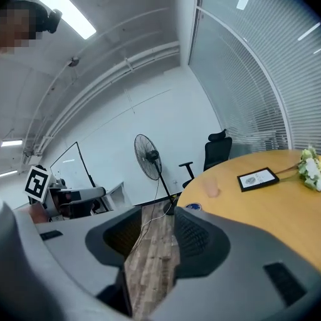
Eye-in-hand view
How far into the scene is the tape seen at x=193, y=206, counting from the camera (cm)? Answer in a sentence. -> In this image, the depth of the tape seen at x=193, y=206 is roughly 40.6 cm.
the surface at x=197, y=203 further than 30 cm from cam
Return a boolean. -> True
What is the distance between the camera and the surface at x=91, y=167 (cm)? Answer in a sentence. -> The distance between the lens and the surface at x=91, y=167 is 206.7 cm.
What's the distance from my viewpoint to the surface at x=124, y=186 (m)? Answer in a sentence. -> In this image, the depth of the surface at x=124, y=186 is roughly 2.013 m.
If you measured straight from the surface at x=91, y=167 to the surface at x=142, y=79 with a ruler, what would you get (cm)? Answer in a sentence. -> The segment joining the surface at x=91, y=167 and the surface at x=142, y=79 has a length of 239.2 cm.
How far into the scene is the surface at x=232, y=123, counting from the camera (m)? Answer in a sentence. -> Measured from the camera, the surface at x=232, y=123 is 1.044 m away.
